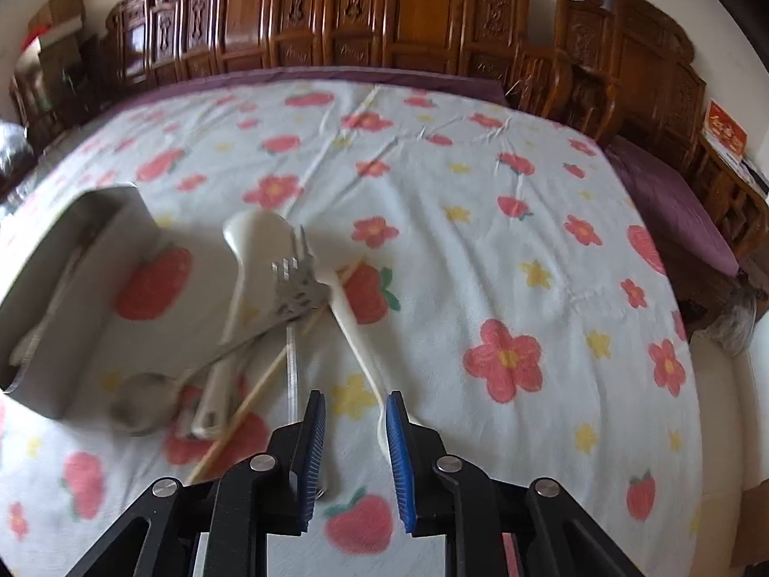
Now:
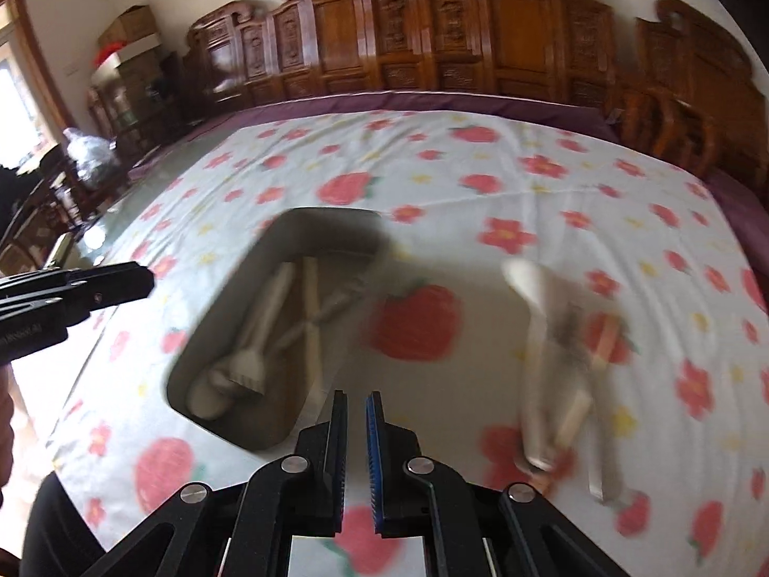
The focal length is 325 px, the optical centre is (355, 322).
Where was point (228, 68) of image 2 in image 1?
[140, 50]
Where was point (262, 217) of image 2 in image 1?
hidden
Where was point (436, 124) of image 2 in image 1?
[277, 94]
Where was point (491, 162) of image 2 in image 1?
[306, 123]
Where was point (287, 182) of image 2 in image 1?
[122, 163]
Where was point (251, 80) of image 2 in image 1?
[158, 62]
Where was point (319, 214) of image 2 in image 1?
[102, 192]
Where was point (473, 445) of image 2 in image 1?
[161, 402]
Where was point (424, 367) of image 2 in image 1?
[143, 325]
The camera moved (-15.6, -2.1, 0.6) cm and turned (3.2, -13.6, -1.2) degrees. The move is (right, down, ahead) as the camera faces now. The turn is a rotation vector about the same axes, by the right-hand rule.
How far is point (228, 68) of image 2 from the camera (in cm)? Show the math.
Match in image 1: (140, 50)
Lens distortion: too large to triangulate
Depth ≈ 118.2 cm
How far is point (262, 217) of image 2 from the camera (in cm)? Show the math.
Match in image 1: hidden, so can't triangulate
Depth ≈ 39.4 cm
